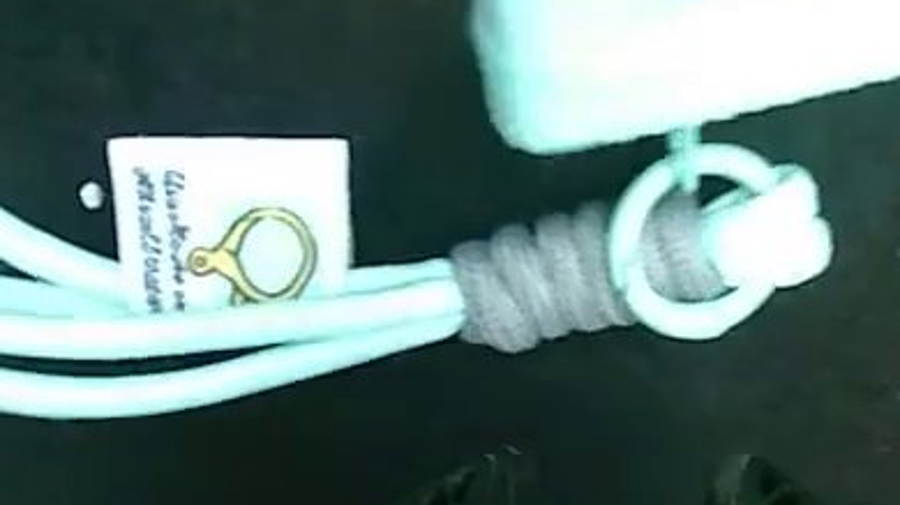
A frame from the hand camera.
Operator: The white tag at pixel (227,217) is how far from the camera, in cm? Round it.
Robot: Around 14 cm.
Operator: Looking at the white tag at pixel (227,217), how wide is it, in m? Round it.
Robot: 0.03 m or so.
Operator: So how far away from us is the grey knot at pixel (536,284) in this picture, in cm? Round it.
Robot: The depth is 14 cm.
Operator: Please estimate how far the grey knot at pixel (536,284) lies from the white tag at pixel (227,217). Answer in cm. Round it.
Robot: Somewhere around 4 cm.
